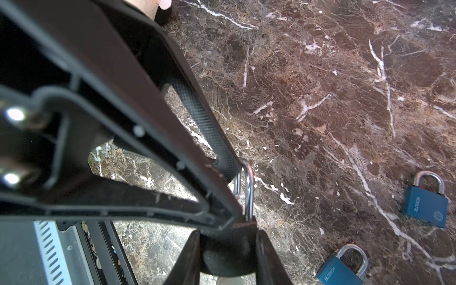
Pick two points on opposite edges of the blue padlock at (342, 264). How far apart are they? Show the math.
Real size ≈ 5.3 cm
Endpoints: (323, 264), (368, 264)
Size in pixels = 368 - 323 = 45 px
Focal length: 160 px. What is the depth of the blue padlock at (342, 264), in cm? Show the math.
Depth = focal length * real size / size in pixels = 160 * 5.3 / 45 = 18.8 cm
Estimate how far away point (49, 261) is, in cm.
27.2
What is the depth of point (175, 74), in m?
0.078
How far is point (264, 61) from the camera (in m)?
0.308
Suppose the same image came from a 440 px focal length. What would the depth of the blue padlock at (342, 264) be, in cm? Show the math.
Depth = focal length * real size / size in pixels = 440 * 5.3 / 45 = 51.8 cm
